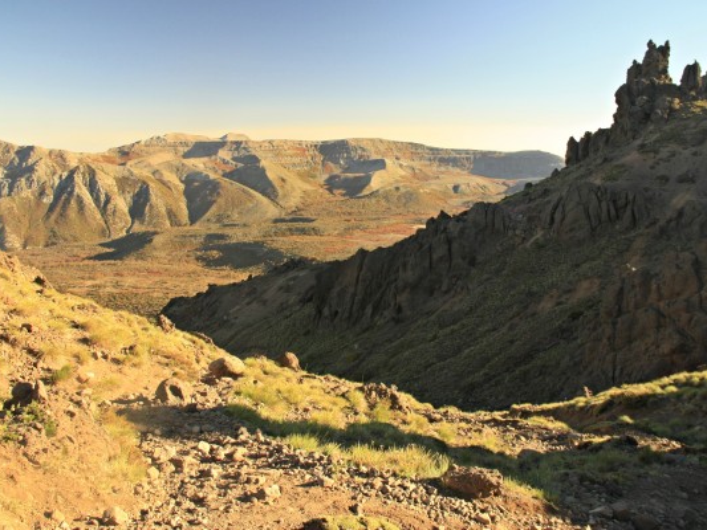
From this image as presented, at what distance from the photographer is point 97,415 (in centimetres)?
987

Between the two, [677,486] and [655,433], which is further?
[655,433]

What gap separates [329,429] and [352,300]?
3379cm

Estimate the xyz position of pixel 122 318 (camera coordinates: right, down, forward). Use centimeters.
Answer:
(-758, 177, 1935)

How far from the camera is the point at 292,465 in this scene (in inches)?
362

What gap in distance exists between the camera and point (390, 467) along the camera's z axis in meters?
9.63

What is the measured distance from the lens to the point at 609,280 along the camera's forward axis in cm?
3080

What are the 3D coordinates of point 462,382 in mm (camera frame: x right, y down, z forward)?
(5242, 5656, 28096)

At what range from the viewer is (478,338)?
3185cm

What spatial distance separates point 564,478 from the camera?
438 inches

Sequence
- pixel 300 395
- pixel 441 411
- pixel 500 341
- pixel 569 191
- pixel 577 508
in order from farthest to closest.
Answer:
1. pixel 569 191
2. pixel 500 341
3. pixel 441 411
4. pixel 300 395
5. pixel 577 508

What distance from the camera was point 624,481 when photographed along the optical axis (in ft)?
36.2

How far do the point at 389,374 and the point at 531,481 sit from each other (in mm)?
21752

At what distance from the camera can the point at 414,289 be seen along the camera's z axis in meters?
42.1

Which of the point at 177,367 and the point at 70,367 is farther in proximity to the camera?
the point at 177,367

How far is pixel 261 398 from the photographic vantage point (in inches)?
543

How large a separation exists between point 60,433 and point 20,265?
17.1 m

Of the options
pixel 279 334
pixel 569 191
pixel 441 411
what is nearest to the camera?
pixel 441 411

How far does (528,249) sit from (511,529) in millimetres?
32372

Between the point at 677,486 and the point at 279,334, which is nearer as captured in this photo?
the point at 677,486

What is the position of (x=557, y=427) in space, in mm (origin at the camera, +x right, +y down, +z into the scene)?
(6434, 5118, 18327)

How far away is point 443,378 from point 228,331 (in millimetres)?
30171

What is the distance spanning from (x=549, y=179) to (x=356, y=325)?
2316 cm
